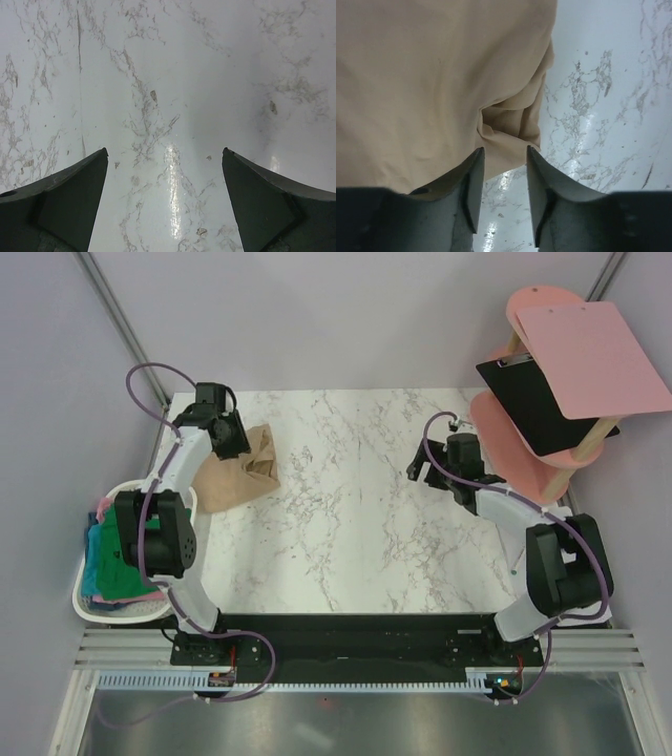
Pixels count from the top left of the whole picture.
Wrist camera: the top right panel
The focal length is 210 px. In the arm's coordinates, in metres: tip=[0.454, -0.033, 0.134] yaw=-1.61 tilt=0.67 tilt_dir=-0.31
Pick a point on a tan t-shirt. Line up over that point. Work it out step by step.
Tan t-shirt: at (430, 78)
Spot straight below the gripper: (492, 129)
Offset right in the image: about -0.057 m
Offset up in the image: about 0.053 m
Image right, in the arm's axes = (cos(yaw), sin(yaw)) = (cos(-1.61), sin(-1.61)) = (-0.039, -0.999)
Image up, in the arm's axes = (-sin(yaw), cos(yaw)) = (0.999, -0.039)
Move = offset right * image right + offset up * image up = -0.057 * (-0.039, -0.999) + 0.053 * (0.999, -0.039) = (0.055, 0.055) m
Target = tip + move = (0.454, -0.033) + (0.055, 0.055) = (0.509, 0.022) m
Length of the move = sqrt(0.055^2 + 0.055^2) = 0.078 m
Lined up already (within 0.02 m)? 0.078 >= 0.02, so no
